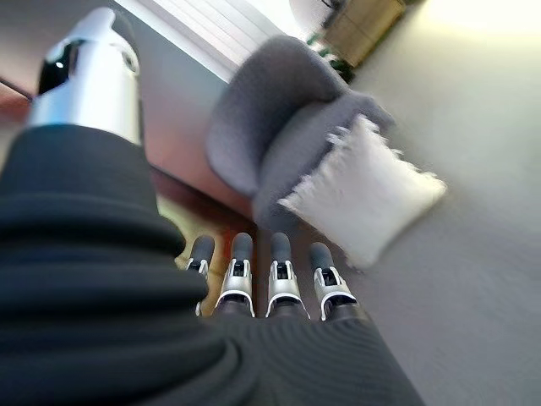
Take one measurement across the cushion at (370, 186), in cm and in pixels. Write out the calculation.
Physical span ≈ 36.0 cm
Opposite edges: (327, 236), (397, 155)
Span in the image = √((397 − 327)² + (236 − 155)²) = 107 px
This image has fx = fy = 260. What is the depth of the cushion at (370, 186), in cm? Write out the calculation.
Depth = focal length × physical span ÷ span in the image = 260 × 36.0 ÷ 107 = 87.5 cm
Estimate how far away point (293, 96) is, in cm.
137.0
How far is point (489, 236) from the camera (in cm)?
73.2
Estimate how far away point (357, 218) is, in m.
0.880
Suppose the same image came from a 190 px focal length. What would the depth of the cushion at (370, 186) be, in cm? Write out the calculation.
Depth = focal length × physical span ÷ span in the image = 190 × 36.0 ÷ 107 = 63.9 cm
